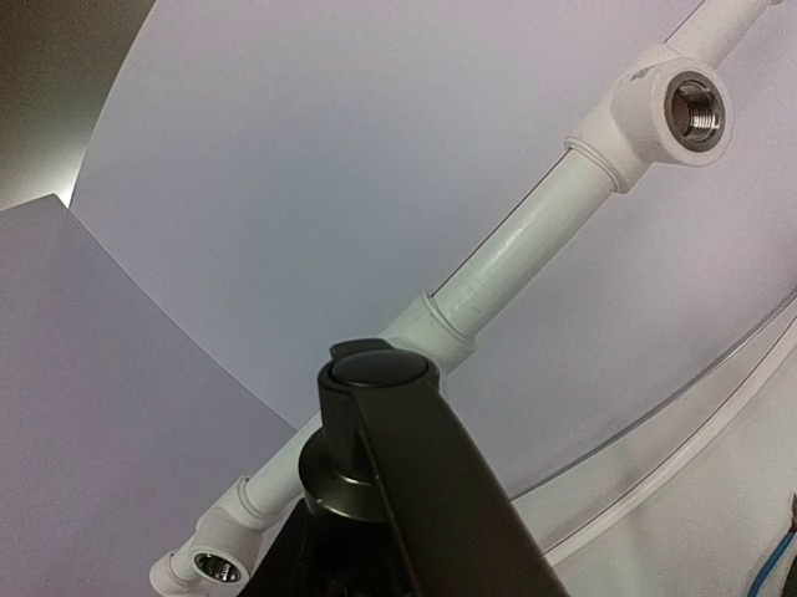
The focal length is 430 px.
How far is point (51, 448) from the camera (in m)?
0.39
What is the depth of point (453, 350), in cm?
16.6
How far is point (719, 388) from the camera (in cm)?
42.1
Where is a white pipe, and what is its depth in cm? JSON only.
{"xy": [577, 187], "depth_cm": 15.1}
